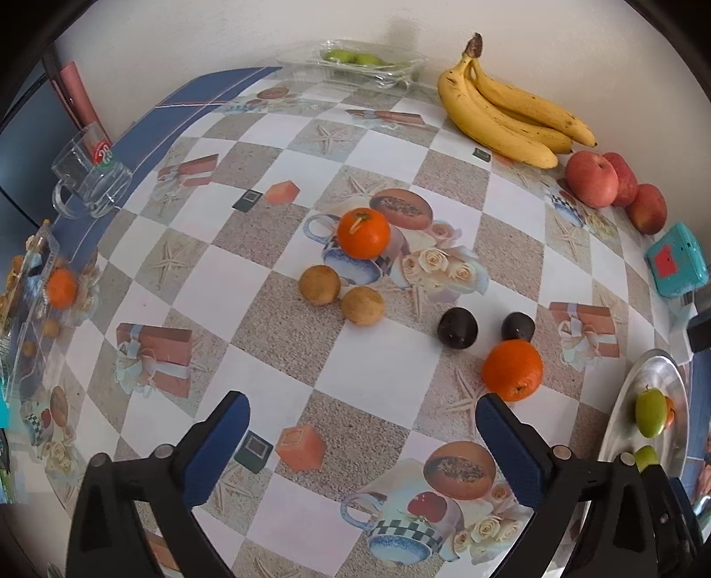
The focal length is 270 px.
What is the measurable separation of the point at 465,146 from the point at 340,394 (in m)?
0.276

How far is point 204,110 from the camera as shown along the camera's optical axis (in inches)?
11.19

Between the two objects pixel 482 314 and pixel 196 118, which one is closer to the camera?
pixel 482 314

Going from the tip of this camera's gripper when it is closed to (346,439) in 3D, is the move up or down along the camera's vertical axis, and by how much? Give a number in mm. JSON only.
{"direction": "down", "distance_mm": 43}

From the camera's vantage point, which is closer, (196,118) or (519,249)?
(519,249)

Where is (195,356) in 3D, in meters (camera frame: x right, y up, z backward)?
(-0.118, -0.031, -0.168)

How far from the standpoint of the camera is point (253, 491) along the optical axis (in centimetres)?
13.9

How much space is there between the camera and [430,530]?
0.131m

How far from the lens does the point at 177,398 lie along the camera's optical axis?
0.514 ft

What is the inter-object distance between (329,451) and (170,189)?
0.296 meters

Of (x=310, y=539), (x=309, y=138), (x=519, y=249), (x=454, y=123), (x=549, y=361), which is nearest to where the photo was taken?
(x=310, y=539)

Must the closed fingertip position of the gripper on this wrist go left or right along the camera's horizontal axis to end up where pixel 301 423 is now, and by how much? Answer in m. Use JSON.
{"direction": "left", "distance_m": 0.036}

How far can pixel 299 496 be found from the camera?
0.139 metres

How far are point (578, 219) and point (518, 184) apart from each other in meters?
0.083

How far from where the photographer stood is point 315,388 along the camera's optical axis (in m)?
0.164

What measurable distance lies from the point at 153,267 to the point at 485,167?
1.092 ft

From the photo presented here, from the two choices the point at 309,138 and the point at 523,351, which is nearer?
the point at 523,351

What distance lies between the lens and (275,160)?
0.750 feet

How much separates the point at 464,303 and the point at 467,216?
0.080 meters

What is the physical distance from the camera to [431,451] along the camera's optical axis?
0.152 metres

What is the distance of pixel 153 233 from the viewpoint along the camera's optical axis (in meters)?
0.204

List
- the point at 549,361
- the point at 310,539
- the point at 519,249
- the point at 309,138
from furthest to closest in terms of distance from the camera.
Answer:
the point at 309,138 → the point at 519,249 → the point at 549,361 → the point at 310,539

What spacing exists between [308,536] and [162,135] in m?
0.517

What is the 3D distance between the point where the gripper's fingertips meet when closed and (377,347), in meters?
0.046

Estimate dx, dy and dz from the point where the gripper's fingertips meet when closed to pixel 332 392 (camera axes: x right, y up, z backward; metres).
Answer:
(-0.017, -0.014, -0.033)

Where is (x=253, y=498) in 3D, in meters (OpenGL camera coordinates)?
(-0.069, -0.120, -0.137)

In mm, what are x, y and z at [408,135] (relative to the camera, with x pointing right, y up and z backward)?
(51, 189, -244)
